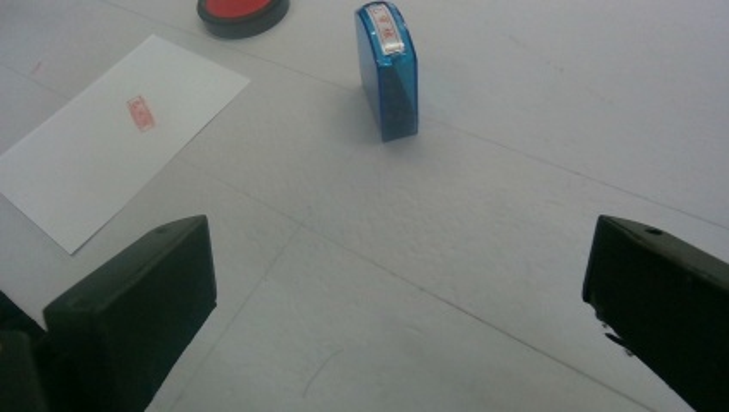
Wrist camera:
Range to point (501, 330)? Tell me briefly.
Point (501, 330) appears at a camera distance of 16 centimetres.
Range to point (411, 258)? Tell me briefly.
Point (411, 258) appears at a camera distance of 18 centimetres.
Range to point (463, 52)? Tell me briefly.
Point (463, 52) appears at a camera distance of 24 centimetres.
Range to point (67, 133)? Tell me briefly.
Point (67, 133) appears at a camera distance of 25 centimetres.
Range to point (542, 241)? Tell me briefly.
Point (542, 241) appears at a camera distance of 17 centimetres.
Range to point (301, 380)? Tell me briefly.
Point (301, 380) appears at a camera distance of 16 centimetres.
